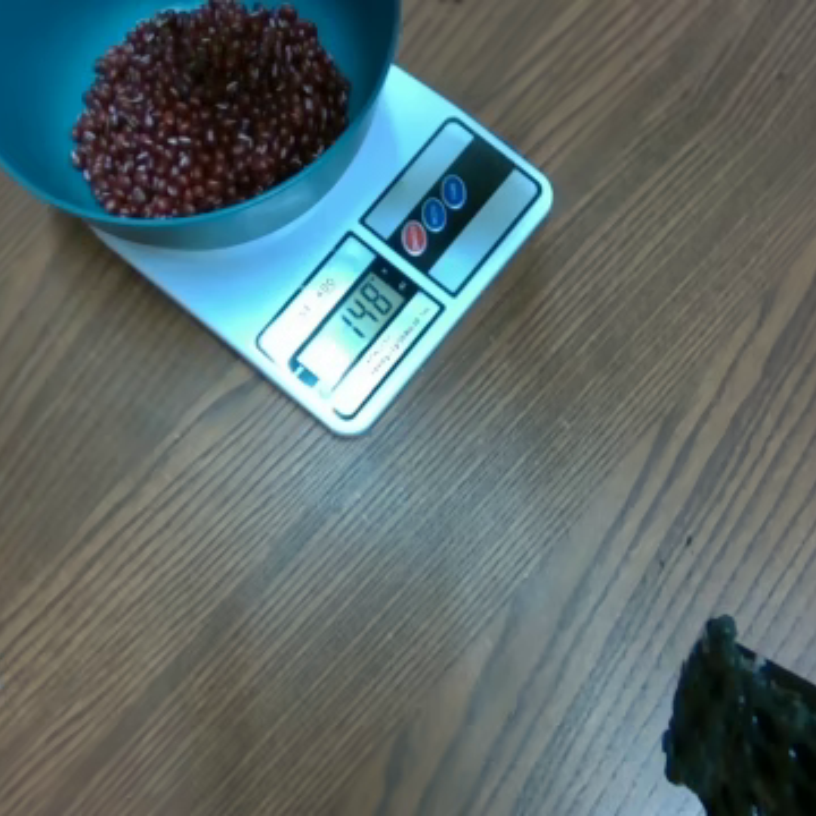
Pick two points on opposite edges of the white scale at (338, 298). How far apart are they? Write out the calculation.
Physical span ≈ 15.1 cm
Opposite edges: (227, 341), (434, 92)
Span in the image = sqrt((434 - 227)^2 + (341 - 92)^2) = 324 px
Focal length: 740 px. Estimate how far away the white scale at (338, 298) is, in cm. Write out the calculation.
Distance = focal length * physical span / span in the image = 740 * 15.1 / 324 = 34.5 cm
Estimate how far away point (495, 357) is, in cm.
33.7
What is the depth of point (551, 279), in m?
0.34
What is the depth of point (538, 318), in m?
0.34
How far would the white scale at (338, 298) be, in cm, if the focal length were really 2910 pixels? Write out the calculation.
Distance = focal length * physical span / span in the image = 2910 * 15.1 / 324 = 135.6 cm
